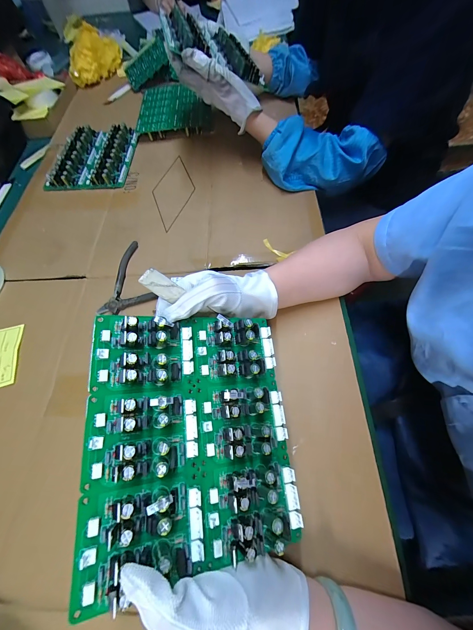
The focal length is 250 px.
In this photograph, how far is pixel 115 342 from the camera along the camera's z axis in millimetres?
228

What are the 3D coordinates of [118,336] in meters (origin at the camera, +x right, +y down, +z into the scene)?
(-0.109, 0.020, 0.232)

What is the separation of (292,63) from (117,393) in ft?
2.693

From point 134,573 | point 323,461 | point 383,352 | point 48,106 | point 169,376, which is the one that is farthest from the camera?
point 48,106

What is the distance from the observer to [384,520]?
0.854 feet

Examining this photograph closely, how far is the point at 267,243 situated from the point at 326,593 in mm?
417

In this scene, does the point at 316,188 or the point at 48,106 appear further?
the point at 48,106

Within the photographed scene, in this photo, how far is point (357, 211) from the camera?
615 mm

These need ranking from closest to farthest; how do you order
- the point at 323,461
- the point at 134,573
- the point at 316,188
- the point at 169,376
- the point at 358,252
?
the point at 134,573
the point at 169,376
the point at 323,461
the point at 358,252
the point at 316,188

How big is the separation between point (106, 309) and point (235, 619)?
0.367 m

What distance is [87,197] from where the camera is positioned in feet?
1.700

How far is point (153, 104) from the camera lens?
2.056ft

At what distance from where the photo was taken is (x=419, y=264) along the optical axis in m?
0.293

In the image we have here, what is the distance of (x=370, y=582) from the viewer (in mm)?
238

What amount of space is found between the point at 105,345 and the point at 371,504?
319 millimetres

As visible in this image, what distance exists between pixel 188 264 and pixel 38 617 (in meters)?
0.441

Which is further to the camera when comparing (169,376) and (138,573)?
(169,376)

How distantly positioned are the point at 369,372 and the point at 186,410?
324mm

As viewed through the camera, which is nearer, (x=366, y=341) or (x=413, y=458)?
(x=413, y=458)

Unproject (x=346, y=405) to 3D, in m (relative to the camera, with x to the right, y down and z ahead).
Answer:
(0.142, 0.117, 0.326)

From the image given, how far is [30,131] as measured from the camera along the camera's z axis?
63.0cm

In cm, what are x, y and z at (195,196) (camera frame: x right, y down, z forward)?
(-8.2, -23.9, 50.7)

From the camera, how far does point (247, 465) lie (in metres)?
0.232
